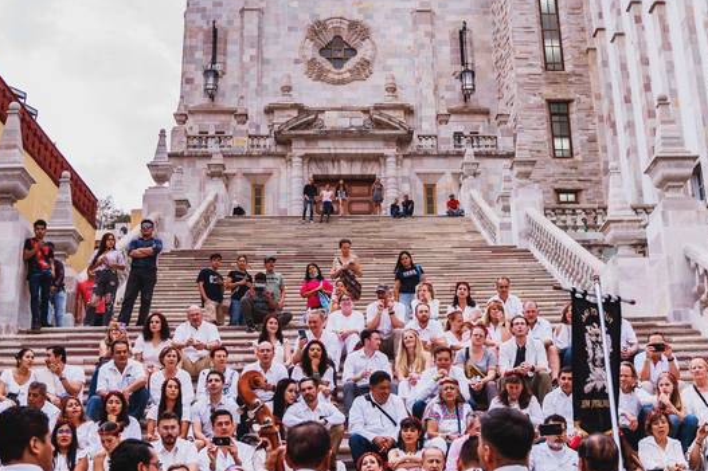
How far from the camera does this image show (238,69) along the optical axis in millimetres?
38705

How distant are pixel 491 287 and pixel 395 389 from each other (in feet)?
23.7

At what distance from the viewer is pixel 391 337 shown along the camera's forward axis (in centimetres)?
1186

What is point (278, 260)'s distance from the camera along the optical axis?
66.2 ft

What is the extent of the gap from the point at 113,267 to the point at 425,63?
26057 millimetres

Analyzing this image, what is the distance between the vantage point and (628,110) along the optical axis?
32.8 meters

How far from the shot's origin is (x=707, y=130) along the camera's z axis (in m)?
27.0

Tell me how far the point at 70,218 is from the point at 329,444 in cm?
1335

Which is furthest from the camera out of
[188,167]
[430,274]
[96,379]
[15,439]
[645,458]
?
[188,167]

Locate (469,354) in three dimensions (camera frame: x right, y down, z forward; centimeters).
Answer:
(137, 142, 1072)

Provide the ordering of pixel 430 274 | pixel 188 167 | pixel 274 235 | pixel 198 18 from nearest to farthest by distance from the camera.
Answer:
pixel 430 274
pixel 274 235
pixel 188 167
pixel 198 18

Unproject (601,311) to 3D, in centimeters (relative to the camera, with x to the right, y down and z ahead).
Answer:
(145, 45, 529)

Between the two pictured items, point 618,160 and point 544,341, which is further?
point 618,160

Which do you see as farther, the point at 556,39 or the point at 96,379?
the point at 556,39

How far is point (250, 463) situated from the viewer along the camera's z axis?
26.6 ft

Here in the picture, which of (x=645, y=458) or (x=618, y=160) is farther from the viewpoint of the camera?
(x=618, y=160)

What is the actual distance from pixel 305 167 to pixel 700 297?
72.9ft

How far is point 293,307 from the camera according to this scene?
1700cm

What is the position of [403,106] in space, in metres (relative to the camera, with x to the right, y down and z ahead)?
(2.07, -5.36, 37.79)

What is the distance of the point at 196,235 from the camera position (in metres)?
23.9

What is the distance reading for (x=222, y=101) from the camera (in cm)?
3811

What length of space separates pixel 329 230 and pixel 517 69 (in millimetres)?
16001

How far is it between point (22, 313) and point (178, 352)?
455 centimetres
